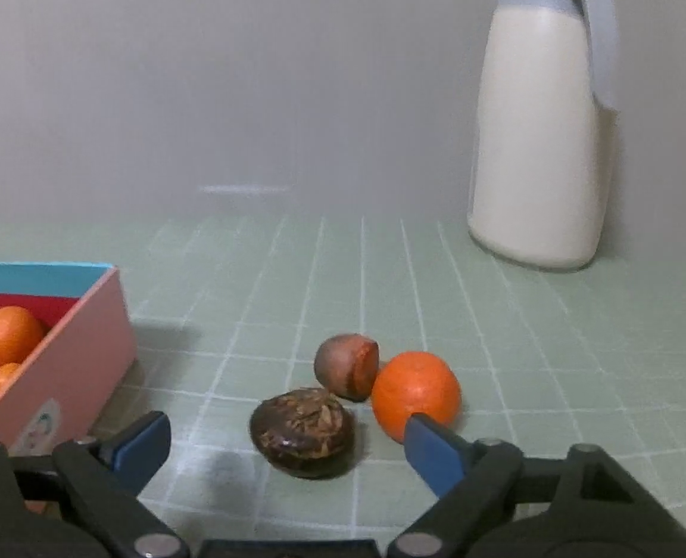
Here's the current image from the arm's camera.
Note to self: check how much farther the spot at (202, 223) is from the camera than the spot at (330, 286). Give it in millimetres. No need to be exact.
Answer:
108 mm.
From this vantage point, how far off is the spot at (661, 239) in millimetres? No need to be exact.
Answer:
438 mm.
From this vantage point, how far off is the spot at (243, 186) in millimetres? No need to be exact.
Answer:
469 mm.
distance from the spot at (243, 186) to the spot at (661, 239) in millimetres? No need to be exact.
Answer:
501 mm.
The spot at (330, 286) from the spot at (202, 223), distance in millimetres? No need to be exact.
Answer:
178 mm.
Estimate how far from the lens the spot at (180, 440) is. Give it in millimetres. No need to be exact.
Answer:
178 mm.
How far off is the spot at (129, 83) from whoever took this picture in millimetres? No need to be exact.
Answer:
423 mm.
depth from camera for the spot at (361, 500)
Give it in millimetres. No need to be exact.
Answer:
156 mm.
